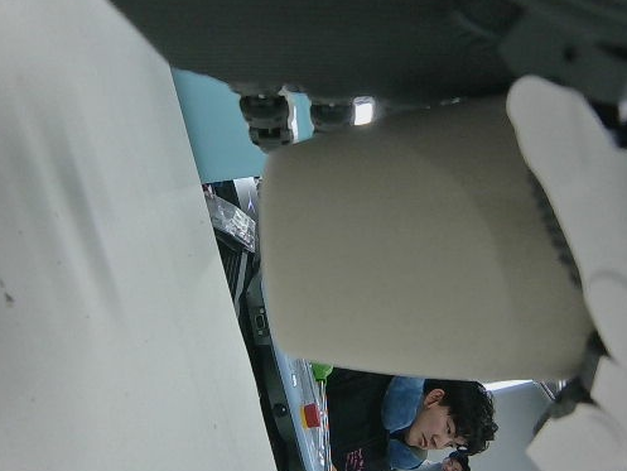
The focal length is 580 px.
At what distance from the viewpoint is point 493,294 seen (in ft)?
0.324

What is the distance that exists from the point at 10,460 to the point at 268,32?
0.176 metres

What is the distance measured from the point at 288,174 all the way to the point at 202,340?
326 mm

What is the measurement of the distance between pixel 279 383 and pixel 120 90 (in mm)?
412

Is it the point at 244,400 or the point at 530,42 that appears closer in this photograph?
the point at 530,42

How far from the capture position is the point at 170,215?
1.341 feet

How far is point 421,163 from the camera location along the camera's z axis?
107 millimetres

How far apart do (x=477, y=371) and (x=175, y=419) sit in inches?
10.64

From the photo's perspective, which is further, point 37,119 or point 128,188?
point 128,188

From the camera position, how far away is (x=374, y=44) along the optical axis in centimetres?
8.3

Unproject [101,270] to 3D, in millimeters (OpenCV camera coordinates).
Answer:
(-102, 17, 285)

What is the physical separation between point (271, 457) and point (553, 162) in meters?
0.544

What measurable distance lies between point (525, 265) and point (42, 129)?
8.92 inches

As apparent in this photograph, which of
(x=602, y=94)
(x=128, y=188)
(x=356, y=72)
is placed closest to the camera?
(x=602, y=94)

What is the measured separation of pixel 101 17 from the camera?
1.164 feet

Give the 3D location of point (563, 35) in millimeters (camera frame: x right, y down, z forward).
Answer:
(29, -23, 67)

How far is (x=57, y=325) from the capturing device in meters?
0.236

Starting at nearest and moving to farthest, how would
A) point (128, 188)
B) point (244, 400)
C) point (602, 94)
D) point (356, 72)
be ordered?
1. point (602, 94)
2. point (356, 72)
3. point (128, 188)
4. point (244, 400)

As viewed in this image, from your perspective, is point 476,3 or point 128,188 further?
point 128,188

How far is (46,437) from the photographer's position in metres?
0.213

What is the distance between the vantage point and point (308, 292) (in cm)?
11.5

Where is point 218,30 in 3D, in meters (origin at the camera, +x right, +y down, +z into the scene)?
(-0.013, -0.029, 0.082)

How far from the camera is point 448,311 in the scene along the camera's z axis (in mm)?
102
